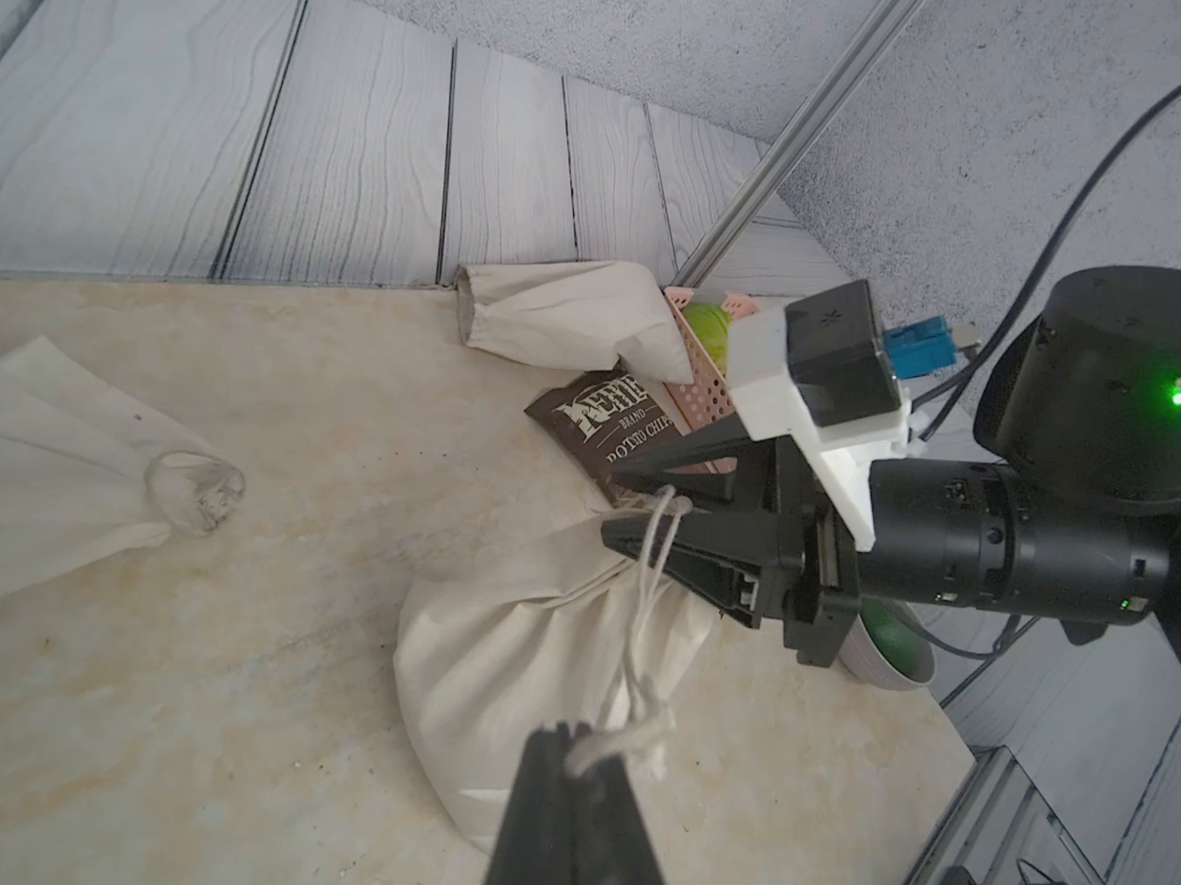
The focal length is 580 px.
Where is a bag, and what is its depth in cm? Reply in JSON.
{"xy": [558, 316], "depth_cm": 64.0}
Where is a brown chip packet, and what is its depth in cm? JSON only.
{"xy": [604, 418], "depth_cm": 62.8}
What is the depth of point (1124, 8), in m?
0.59
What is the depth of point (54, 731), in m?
0.31
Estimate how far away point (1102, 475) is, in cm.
17.9
